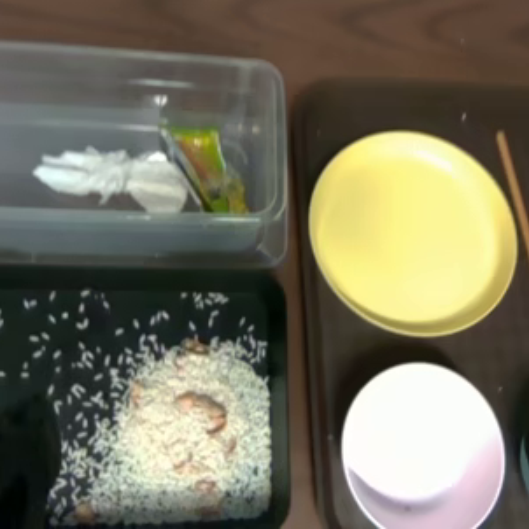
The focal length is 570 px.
Looking at this image, is the pale yellow plate at pixel (414, 233) narrow enough for a gripper whose fingers open to 400 mm?
A. No
B. Yes
B.
Should the pale yellow plate at pixel (414, 233) go left or right if it is to be horizontally centred in this photo?
A. left
B. right
A.
